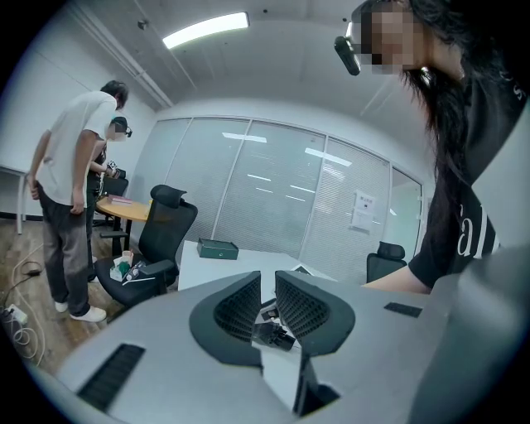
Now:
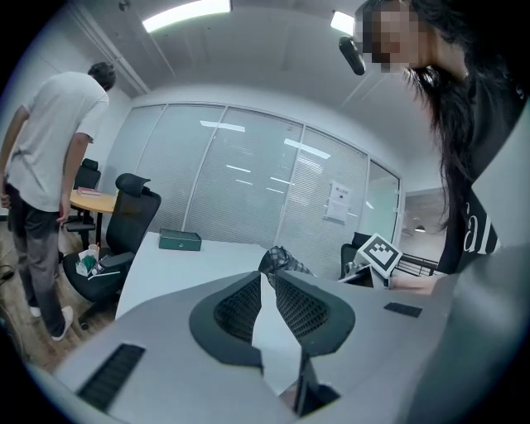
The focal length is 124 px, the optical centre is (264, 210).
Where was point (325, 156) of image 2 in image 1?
[349, 166]
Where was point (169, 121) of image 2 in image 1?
[195, 134]
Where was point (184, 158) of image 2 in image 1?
[212, 170]
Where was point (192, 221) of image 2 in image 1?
[222, 230]
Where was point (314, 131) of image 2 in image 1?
[336, 141]
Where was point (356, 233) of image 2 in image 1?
[381, 243]
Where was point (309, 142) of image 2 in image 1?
[332, 151]
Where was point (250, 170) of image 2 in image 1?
[276, 180]
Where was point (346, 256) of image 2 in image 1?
[371, 265]
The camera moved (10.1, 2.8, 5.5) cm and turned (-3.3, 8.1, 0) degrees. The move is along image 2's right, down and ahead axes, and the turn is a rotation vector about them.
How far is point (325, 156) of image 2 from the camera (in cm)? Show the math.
Match in image 1: (349, 166)
Lens distortion: too large to triangulate
Estimated depth ≈ 141.8 cm
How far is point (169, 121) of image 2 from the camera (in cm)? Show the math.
Match in image 1: (195, 134)
Lens distortion: too large to triangulate
Estimated depth ≈ 127.6 cm
